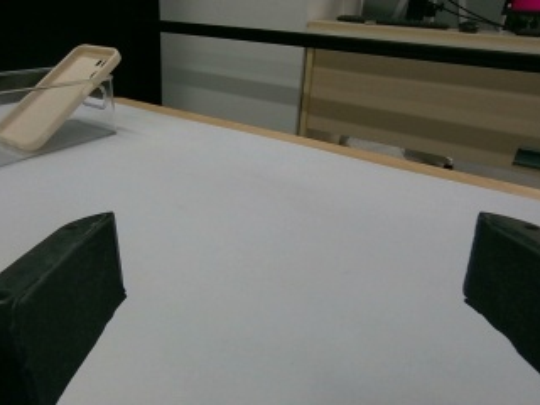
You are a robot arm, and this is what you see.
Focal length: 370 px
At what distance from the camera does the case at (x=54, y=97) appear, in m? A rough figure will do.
0.40
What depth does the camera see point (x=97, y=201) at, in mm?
319
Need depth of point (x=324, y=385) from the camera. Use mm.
177
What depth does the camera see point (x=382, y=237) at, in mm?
299
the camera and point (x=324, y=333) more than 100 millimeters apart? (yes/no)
yes
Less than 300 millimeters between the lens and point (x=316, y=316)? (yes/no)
yes
